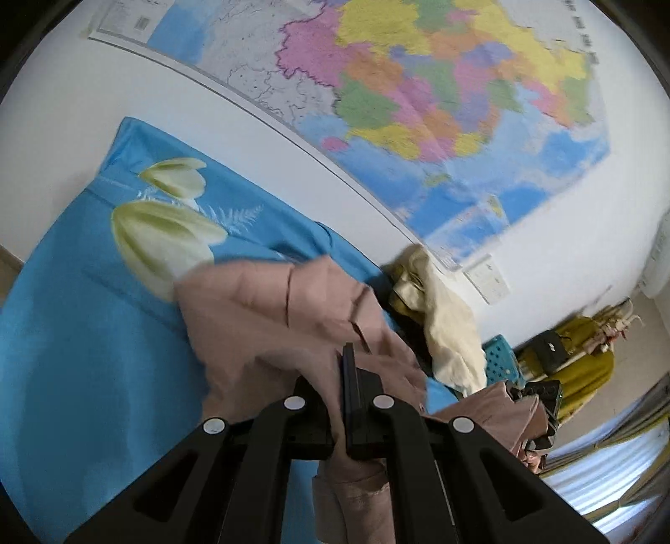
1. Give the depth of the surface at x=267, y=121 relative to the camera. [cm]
The depth is 31.2 cm.
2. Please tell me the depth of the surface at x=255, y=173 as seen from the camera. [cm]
37.4 cm, roughly.
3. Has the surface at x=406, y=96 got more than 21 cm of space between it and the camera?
Yep.
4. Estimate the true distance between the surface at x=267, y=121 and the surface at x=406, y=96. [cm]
20.7 cm or so.
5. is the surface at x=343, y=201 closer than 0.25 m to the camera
Nope.
